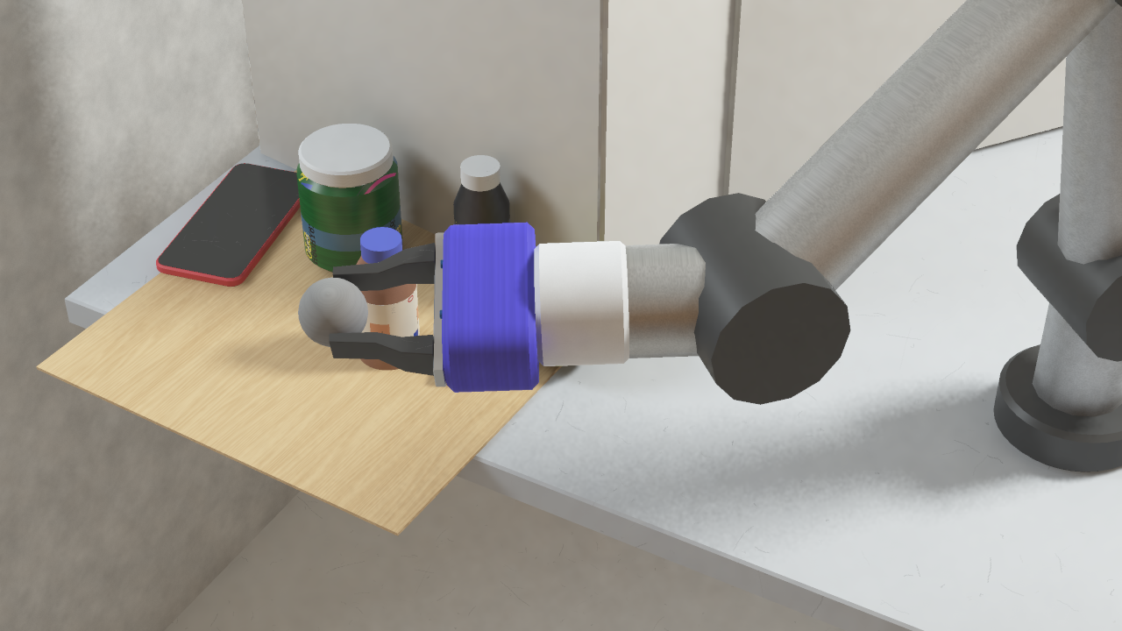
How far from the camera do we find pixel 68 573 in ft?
6.904

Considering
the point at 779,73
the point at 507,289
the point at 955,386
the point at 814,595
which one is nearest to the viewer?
the point at 507,289

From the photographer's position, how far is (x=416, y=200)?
1.489 m

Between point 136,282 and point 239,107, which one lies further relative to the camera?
point 239,107

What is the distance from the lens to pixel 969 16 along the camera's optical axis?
3.371 ft

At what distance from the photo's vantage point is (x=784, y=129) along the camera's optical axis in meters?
1.485

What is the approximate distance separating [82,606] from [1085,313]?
4.490ft

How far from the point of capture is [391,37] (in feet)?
4.615

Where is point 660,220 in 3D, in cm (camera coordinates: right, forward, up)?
(7.9, 143.8, 7.5)

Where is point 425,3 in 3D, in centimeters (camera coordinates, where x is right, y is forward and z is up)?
(-10.2, 136.3, 23.5)

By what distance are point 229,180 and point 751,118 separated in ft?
1.463

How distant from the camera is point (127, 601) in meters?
2.231

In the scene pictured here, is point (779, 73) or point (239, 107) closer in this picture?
point (779, 73)

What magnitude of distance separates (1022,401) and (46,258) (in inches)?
42.00

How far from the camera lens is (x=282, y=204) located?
1.517 m

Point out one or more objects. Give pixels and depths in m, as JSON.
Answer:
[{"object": "ball", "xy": [332, 309], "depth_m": 1.021}, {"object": "phone", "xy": [233, 226], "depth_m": 1.492}]

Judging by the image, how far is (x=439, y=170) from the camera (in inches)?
57.16

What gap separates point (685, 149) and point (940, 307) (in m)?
0.236
